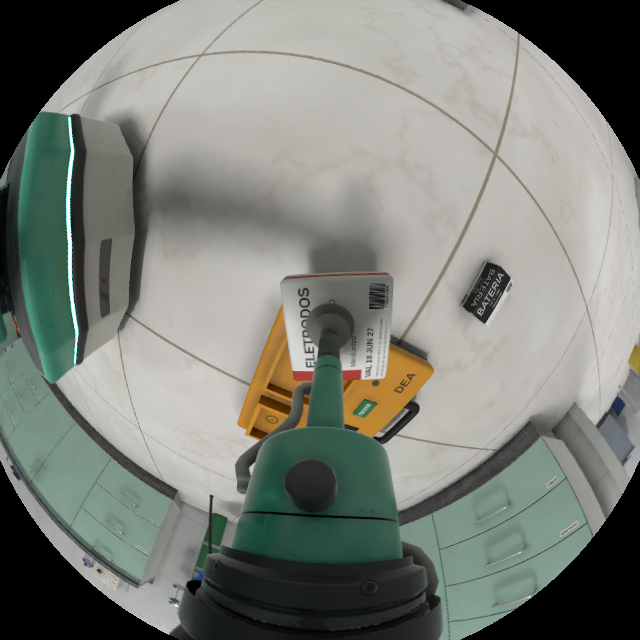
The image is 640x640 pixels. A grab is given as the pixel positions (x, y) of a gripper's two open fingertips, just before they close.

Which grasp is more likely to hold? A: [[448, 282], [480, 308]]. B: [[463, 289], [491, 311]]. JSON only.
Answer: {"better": "B", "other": "finger_hits_object"}

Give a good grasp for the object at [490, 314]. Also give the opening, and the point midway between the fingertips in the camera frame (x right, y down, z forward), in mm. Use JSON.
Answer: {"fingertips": [[458, 298], [480, 325]], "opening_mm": 78, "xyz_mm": [250, -12, 287]}

